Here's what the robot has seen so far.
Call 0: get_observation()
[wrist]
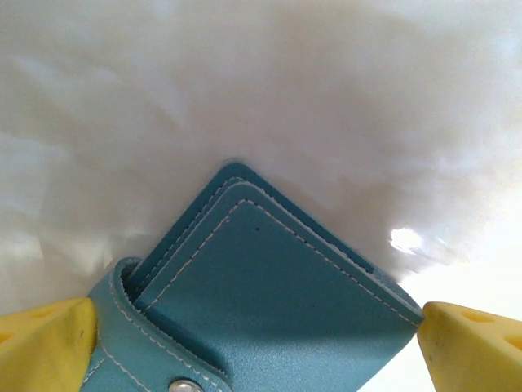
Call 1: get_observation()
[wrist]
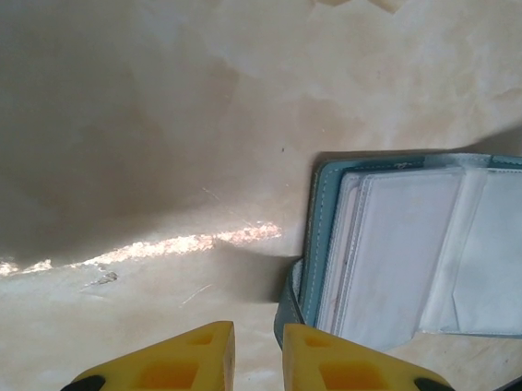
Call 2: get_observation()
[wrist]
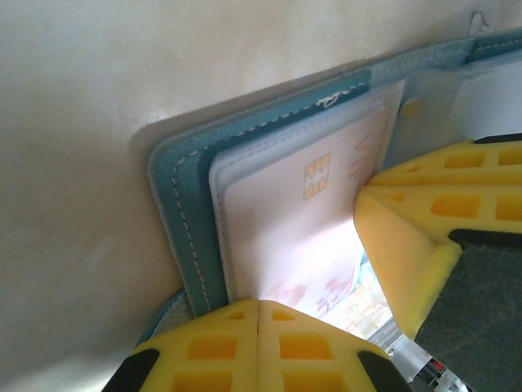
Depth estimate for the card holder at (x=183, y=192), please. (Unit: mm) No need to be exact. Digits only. 62
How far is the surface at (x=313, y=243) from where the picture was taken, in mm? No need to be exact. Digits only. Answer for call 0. 77
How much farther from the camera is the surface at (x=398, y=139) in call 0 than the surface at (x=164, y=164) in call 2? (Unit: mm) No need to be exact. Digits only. 31
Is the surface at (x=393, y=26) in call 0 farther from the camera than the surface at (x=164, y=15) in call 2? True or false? True
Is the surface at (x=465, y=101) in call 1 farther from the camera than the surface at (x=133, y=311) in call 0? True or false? True
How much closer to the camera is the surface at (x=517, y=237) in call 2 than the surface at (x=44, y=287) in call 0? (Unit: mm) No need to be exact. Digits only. 32
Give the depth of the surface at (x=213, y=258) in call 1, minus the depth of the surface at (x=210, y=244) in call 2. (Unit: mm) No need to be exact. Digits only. 59
